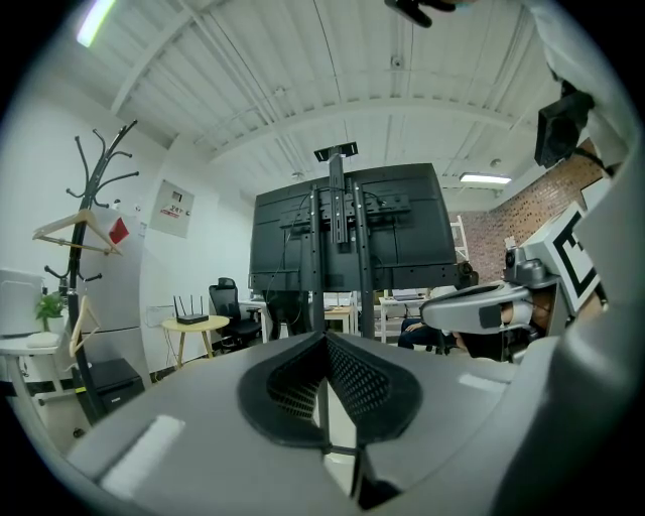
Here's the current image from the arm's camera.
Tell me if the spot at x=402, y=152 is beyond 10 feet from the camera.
no
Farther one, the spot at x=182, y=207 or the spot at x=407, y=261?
spot at x=182, y=207
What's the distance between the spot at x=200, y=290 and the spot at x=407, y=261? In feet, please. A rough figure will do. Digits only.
7
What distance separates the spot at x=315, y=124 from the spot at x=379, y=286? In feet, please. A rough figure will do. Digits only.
6
